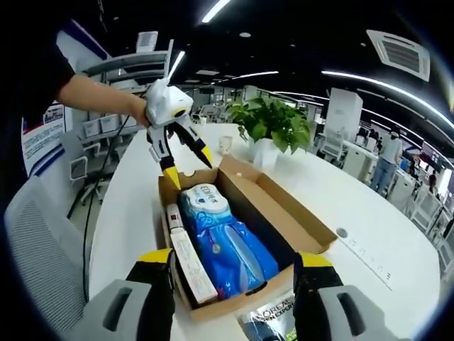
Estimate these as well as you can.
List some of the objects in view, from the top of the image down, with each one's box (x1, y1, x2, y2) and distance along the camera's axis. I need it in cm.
1. green potted plant: [228, 97, 311, 169]; 53.3 cm
2. gray mesh chair: [199, 104, 221, 123]; 540.8 cm
3. white storage bin: [121, 115, 137, 127]; 166.8 cm
4. gray mesh chair: [321, 129, 343, 161]; 257.1 cm
5. paper cup: [219, 136, 233, 155]; 71.5 cm
6. cardboard box: [158, 156, 336, 321]; 32.3 cm
7. blue wet wipes pack: [181, 184, 279, 299]; 19.2 cm
8. white toothpaste box: [170, 228, 218, 304]; 14.3 cm

